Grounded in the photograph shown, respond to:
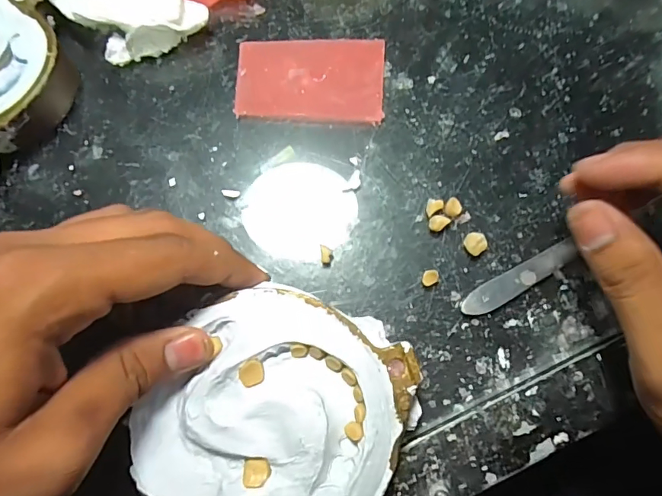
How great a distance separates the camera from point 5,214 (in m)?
0.22

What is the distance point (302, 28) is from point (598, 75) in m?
0.16

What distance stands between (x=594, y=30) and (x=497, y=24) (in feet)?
0.17

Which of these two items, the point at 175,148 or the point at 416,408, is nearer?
the point at 416,408

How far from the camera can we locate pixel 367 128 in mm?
234

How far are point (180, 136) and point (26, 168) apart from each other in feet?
0.26

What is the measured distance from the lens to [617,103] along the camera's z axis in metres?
0.24

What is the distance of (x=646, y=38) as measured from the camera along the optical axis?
0.808ft

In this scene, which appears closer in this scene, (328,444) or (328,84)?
(328,444)

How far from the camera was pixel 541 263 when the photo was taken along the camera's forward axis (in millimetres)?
218

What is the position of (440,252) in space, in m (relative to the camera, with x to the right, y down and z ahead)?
(0.054, 0.002, 0.224)

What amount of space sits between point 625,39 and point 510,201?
0.378 feet

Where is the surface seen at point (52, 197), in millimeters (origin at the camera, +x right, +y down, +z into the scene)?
(-138, -25, 223)

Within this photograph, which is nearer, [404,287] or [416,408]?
[416,408]

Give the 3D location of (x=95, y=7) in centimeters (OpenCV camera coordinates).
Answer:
(-11.4, -11.7, 21.9)

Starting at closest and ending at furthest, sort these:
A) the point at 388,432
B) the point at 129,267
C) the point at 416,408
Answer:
the point at 129,267
the point at 388,432
the point at 416,408

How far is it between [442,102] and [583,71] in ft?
0.26

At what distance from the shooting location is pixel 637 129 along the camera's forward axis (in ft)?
0.78

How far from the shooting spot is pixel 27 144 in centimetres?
22.6

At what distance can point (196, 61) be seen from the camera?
0.24 metres

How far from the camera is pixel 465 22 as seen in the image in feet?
0.81

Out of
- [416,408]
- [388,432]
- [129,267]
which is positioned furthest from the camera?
[416,408]

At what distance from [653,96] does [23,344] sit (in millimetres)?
298
